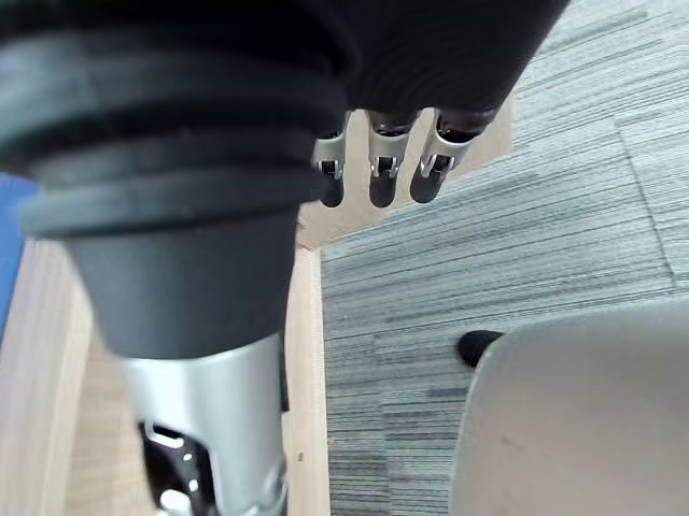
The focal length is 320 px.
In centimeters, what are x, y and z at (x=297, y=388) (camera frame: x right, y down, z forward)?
(-7.4, 22.6, 62.1)

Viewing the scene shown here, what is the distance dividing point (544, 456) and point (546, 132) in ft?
2.138

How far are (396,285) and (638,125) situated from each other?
494mm

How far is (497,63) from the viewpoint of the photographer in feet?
0.246

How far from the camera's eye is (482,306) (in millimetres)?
579

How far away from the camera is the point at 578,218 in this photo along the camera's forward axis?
0.546 meters

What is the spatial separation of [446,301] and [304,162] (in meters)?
0.595

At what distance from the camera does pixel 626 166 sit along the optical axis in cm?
53.4

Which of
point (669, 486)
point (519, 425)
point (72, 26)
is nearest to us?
point (72, 26)

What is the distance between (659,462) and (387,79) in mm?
171

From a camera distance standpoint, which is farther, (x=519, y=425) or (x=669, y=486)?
(x=519, y=425)

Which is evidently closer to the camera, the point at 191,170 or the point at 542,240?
the point at 191,170

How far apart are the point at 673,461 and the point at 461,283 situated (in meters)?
0.502

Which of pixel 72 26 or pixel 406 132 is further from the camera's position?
pixel 406 132

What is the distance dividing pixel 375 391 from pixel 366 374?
3.6 cm

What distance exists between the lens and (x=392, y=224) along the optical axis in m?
0.707

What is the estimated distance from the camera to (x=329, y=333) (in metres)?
0.704

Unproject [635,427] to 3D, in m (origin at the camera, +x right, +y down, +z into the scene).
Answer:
(0.123, 0.064, 0.131)

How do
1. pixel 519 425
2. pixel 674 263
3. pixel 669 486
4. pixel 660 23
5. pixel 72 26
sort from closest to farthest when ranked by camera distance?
pixel 72 26 < pixel 669 486 < pixel 519 425 < pixel 674 263 < pixel 660 23

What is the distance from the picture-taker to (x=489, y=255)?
0.597 m

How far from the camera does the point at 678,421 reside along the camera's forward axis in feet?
0.410

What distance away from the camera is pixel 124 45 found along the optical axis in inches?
1.75

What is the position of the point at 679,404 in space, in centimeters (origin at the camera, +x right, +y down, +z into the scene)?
(14.0, 5.5, 12.8)
